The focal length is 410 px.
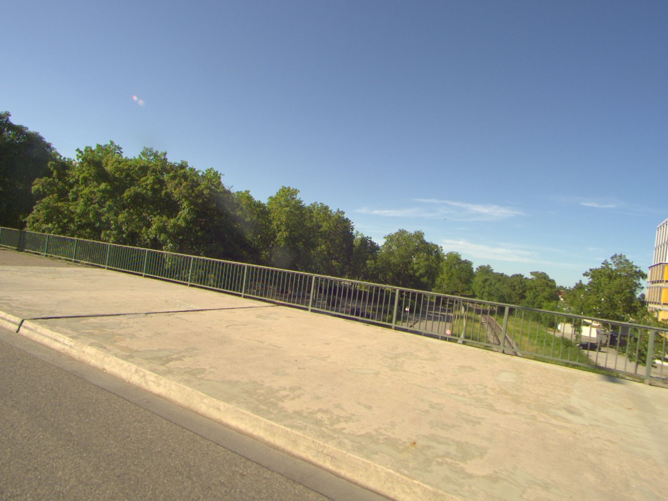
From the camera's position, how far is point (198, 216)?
18452 millimetres

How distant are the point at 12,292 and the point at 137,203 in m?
12.1

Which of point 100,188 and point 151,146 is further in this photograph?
point 151,146

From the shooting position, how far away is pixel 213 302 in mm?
10282

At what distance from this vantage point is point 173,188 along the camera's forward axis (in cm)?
1734

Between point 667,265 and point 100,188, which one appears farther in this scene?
point 667,265

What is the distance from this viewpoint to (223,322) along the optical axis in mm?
7749

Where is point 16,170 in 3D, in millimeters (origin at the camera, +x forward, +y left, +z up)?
(29252, 22627, 5519)

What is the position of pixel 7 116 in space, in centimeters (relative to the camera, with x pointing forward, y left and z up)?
(2974, 2365, 931)

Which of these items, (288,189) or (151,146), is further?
(288,189)

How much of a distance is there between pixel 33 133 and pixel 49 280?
28208 mm

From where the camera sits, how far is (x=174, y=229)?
1704 centimetres

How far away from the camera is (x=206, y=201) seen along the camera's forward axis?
58.8ft

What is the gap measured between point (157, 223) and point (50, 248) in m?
4.73

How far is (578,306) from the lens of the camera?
75896 mm

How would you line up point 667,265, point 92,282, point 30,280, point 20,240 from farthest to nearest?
point 667,265 → point 20,240 → point 92,282 → point 30,280

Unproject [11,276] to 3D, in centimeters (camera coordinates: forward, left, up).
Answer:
(1054, 837, -65)

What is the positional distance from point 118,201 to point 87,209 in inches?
61.0

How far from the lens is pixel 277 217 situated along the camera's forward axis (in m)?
51.4

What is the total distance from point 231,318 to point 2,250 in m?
16.6

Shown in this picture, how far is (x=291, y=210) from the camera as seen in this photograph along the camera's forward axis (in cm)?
5153

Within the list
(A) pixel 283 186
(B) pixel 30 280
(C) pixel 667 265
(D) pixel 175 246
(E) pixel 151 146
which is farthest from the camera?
(C) pixel 667 265

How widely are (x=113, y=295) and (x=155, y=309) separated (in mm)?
1939
